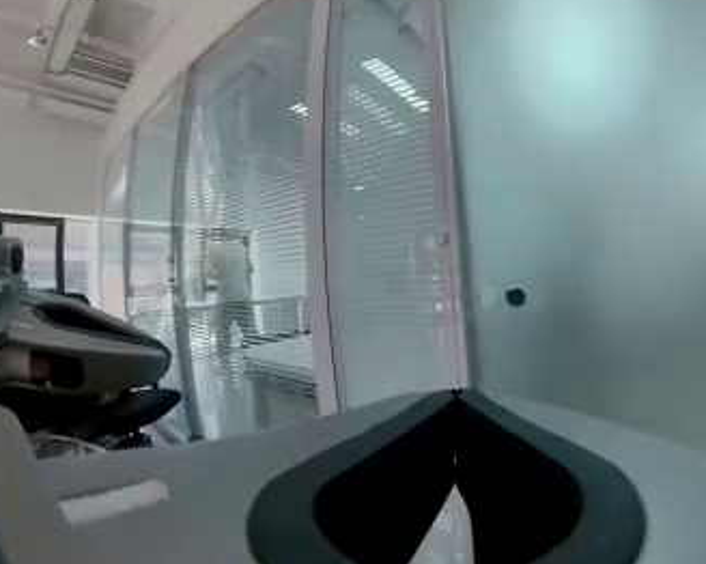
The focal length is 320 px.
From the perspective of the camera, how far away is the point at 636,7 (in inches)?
14.27

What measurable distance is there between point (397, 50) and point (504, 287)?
69.8cm

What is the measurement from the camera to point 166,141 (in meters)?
1.822

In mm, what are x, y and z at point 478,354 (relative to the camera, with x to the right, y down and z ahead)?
(275, 170, 696)

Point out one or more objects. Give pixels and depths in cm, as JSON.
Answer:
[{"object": "door", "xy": [640, 168], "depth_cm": 42.7}]

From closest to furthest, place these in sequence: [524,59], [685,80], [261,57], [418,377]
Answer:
[685,80] → [524,59] → [418,377] → [261,57]

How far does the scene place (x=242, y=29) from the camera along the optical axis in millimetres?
1307

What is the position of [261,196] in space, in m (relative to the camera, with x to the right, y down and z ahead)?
(-0.329, -0.289, 1.159)

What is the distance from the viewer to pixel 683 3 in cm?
28.7

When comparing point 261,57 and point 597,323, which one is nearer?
point 597,323

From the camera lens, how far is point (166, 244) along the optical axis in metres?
1.772

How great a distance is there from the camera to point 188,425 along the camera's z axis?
1.798 meters

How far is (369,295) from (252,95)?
3.098 feet

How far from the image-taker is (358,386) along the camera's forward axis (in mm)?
938

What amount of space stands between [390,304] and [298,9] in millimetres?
1158

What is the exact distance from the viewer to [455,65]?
2.192ft

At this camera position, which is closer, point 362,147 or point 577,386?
point 577,386

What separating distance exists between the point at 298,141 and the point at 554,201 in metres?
0.810
